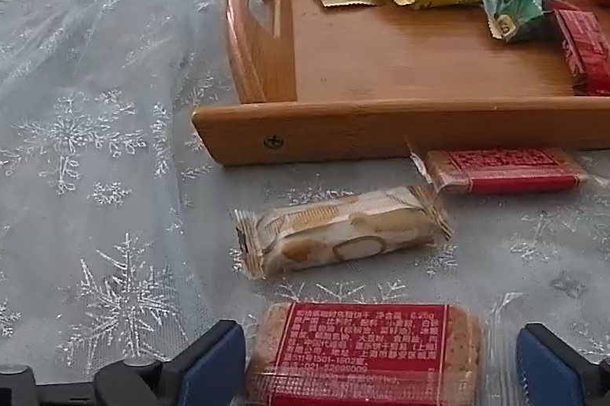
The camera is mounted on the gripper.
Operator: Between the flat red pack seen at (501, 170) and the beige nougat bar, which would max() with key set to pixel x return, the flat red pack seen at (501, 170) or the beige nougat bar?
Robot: the flat red pack
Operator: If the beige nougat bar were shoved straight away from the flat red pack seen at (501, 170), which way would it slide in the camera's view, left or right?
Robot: left
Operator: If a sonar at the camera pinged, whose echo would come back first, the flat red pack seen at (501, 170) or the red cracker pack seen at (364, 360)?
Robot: the red cracker pack
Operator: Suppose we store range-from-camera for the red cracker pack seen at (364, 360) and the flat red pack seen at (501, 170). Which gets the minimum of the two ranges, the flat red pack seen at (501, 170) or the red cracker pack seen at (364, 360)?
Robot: the red cracker pack
